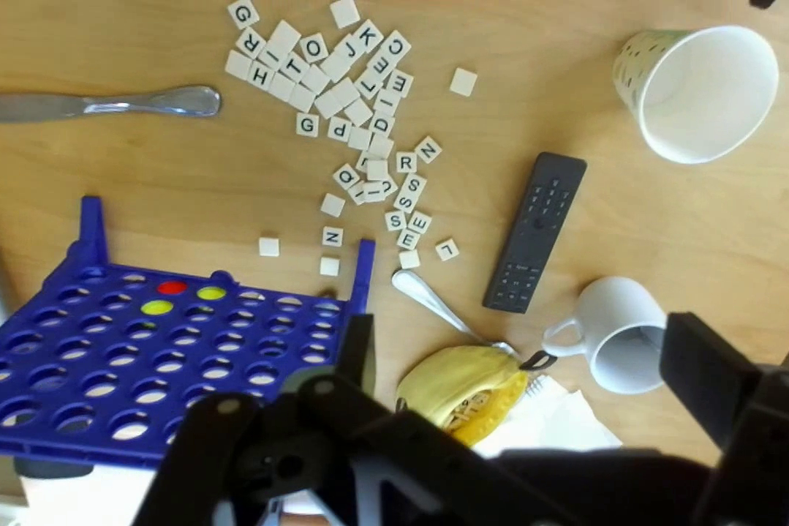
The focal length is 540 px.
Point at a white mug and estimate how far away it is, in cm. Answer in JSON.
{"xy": [619, 319], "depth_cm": 47.9}
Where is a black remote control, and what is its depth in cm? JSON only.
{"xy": [551, 185], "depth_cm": 48.2}
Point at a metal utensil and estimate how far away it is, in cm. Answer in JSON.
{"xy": [194, 101], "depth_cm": 47.1}
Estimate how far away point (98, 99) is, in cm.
47.2
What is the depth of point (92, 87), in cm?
47.0
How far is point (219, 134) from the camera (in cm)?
49.0
